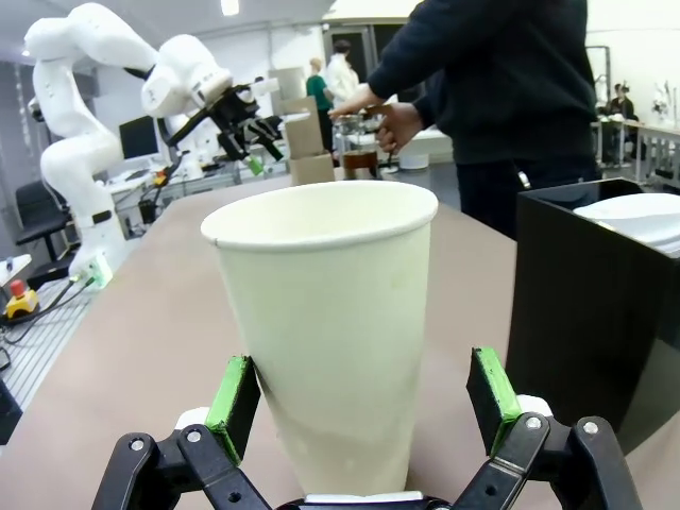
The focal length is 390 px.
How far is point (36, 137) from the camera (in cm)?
335.1
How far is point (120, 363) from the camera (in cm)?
34.3
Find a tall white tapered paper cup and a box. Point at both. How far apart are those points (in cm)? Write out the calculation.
Tall white tapered paper cup: at (324, 260), depth ≈ 9.6 cm
Box: at (308, 170), depth ≈ 82.2 cm
Offset across the image ≈ 21.1 cm
Depth offset = 82.2 - 9.6 = 72.6 cm
Total distance = √(offset across the image² + depth offset²) = √(21.1² + 72.6²) = 75.6 cm
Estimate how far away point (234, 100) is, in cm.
66.5
